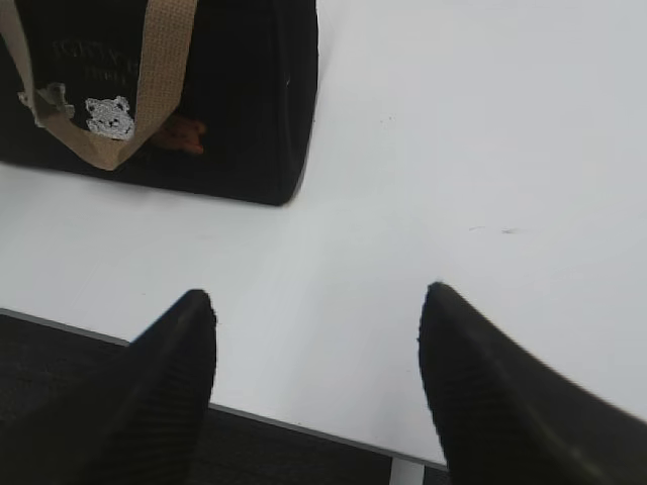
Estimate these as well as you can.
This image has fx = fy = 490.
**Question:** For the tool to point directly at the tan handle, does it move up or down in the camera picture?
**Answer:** Should be up.

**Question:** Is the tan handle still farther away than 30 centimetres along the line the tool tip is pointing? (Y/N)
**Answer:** N

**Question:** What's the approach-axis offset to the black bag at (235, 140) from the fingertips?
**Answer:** The black bag at (235, 140) is 23.9 centimetres ahead.

